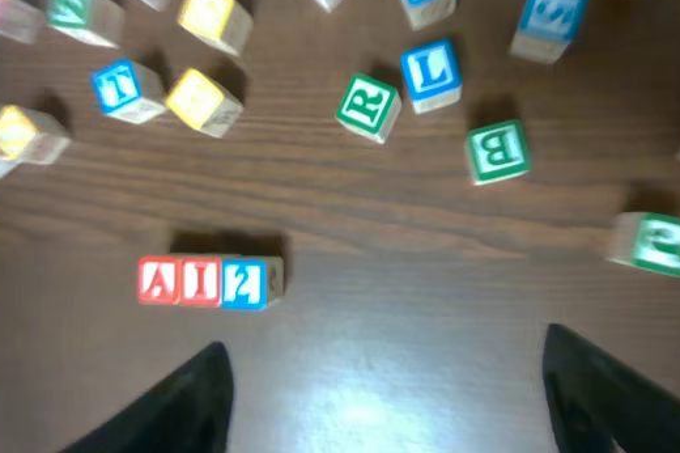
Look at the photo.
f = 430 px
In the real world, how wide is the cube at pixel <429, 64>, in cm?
About 3 centimeters.
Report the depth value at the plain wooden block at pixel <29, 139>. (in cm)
The camera is 30 centimeters from the plain wooden block at pixel <29, 139>.
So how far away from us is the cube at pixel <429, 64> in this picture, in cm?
Around 25 centimeters.
